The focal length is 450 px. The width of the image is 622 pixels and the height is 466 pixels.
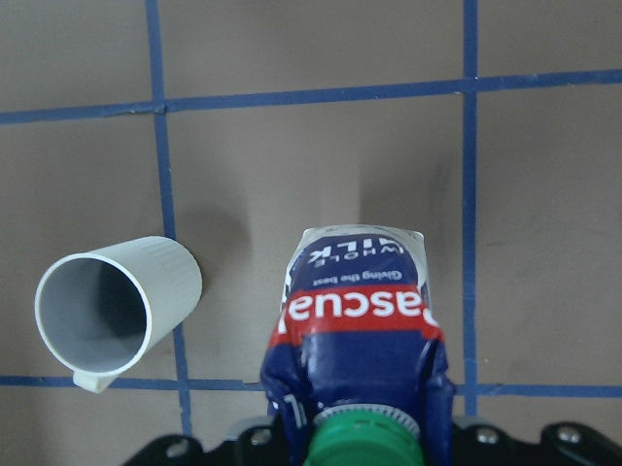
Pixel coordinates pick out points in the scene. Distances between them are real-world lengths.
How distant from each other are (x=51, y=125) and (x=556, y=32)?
0.401 m

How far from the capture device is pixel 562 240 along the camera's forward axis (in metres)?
0.338

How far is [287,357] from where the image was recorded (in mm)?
126

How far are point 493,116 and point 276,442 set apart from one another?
295 millimetres

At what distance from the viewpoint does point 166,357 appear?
1.296 ft

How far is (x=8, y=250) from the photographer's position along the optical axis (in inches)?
15.73

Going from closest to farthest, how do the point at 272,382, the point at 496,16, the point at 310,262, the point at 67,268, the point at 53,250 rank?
the point at 272,382 → the point at 310,262 → the point at 67,268 → the point at 496,16 → the point at 53,250

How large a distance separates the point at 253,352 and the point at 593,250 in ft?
0.922

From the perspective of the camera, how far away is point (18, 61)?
1.219 ft

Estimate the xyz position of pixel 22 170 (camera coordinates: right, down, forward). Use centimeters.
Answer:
(-25.4, -5.2, 38.6)

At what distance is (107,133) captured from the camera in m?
0.371

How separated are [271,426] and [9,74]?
401 mm

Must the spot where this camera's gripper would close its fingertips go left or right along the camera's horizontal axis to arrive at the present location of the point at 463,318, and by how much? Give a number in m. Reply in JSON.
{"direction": "right", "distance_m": 0.105}

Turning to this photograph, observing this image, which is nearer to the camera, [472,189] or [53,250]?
[472,189]

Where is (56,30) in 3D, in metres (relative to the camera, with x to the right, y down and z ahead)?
(-0.212, -0.163, 0.363)

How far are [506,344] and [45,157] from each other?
0.412 m

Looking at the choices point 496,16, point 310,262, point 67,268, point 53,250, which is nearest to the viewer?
point 310,262

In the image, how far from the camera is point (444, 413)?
4.49 inches

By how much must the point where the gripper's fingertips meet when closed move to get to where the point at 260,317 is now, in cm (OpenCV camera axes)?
(-5.8, 1.4, 21.9)

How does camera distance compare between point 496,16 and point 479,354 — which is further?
point 479,354

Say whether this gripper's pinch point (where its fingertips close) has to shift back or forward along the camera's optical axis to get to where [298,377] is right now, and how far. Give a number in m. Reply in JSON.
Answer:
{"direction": "back", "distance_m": 0.035}

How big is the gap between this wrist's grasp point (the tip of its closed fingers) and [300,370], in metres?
0.043

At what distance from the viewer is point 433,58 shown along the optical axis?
0.330 metres

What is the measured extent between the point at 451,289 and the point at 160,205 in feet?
0.808

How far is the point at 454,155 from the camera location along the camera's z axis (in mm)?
339

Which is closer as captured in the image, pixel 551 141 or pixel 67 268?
pixel 67 268

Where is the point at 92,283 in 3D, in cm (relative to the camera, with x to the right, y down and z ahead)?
(-17.0, 4.1, 34.1)
